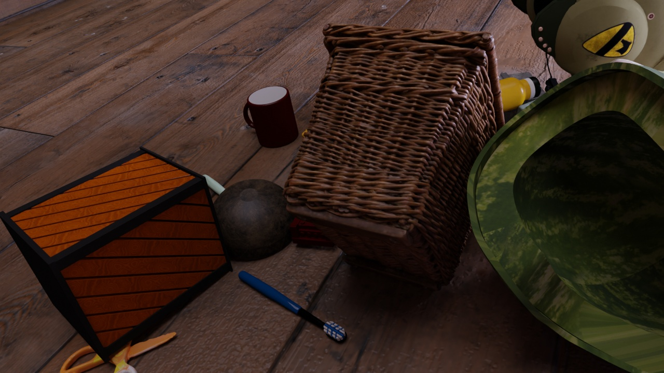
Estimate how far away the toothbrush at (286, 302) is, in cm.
53.5
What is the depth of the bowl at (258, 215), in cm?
62.8
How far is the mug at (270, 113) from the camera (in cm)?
83.7
